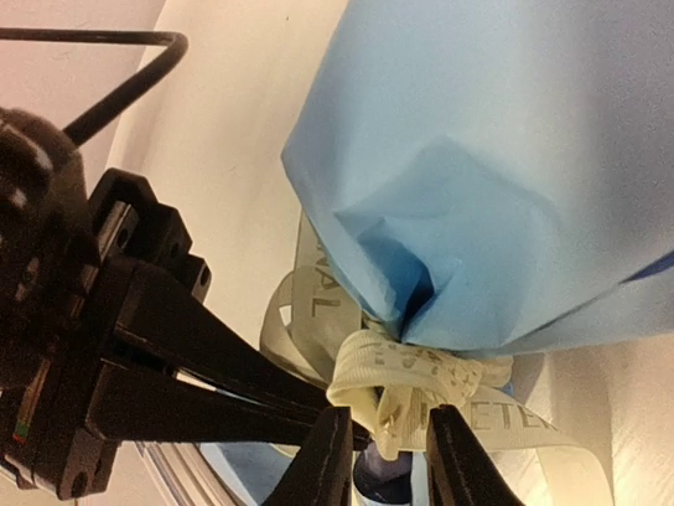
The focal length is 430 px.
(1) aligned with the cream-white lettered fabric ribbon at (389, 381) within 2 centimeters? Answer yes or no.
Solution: Yes
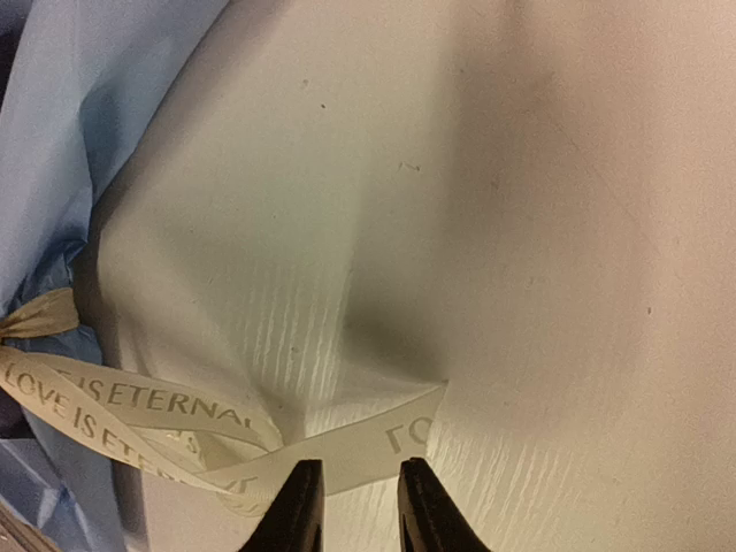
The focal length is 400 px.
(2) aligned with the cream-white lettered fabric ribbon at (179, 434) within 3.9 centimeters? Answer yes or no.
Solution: No
